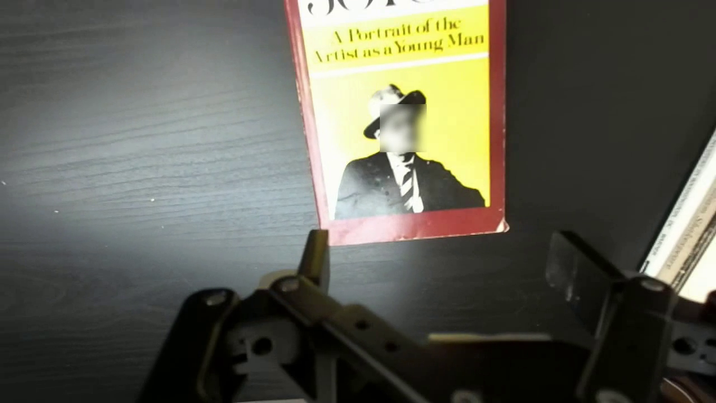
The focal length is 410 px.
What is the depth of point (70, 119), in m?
0.240
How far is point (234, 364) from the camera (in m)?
0.111
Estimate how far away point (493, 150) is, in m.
0.224
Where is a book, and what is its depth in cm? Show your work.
Pixel: (436, 56)
Edge pixels: (304, 122), (504, 119)
Span in pixels = sqrt((504 - 304)^2 + (122 - 119)^2) = 200 px
Physical span ≈ 10.7 cm
Depth = focal length * physical span / span in pixels = 410 * 10.7 / 200 = 21.9 cm
